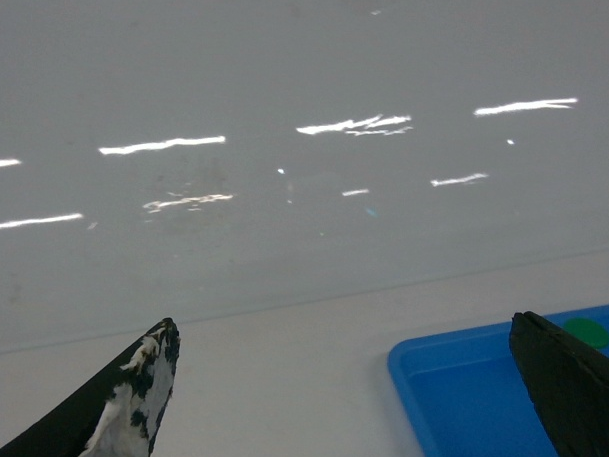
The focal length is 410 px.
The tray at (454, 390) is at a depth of 41 cm.
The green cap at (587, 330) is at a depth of 37 cm.
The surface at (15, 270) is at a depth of 51 cm.
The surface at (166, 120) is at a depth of 51 cm.
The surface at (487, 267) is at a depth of 60 cm.
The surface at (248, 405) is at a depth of 42 cm.
